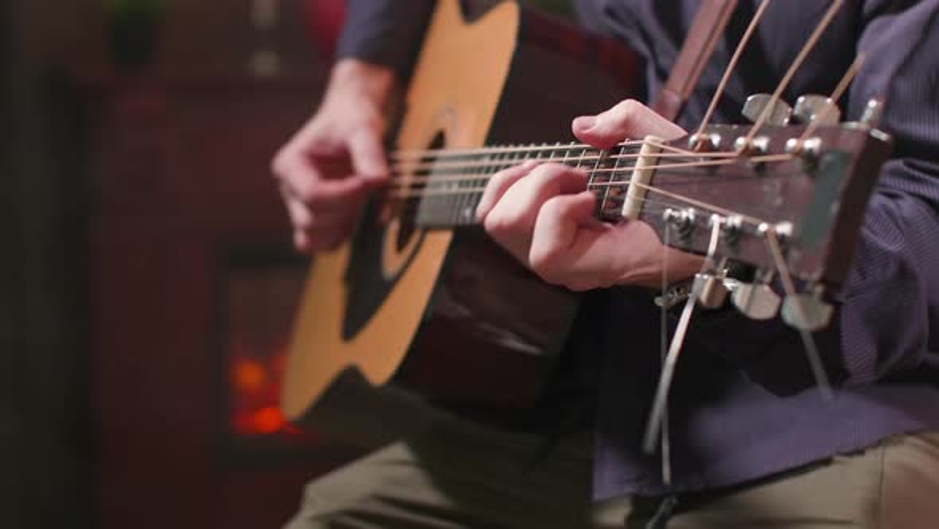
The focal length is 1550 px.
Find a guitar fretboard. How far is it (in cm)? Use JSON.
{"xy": [473, 172], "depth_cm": 116.7}
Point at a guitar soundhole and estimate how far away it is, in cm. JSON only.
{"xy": [416, 195], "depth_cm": 132.7}
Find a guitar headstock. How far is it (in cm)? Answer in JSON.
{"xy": [759, 199], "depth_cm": 84.8}
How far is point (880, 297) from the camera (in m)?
0.96
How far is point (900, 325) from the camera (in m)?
0.98
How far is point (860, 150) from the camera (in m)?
0.81
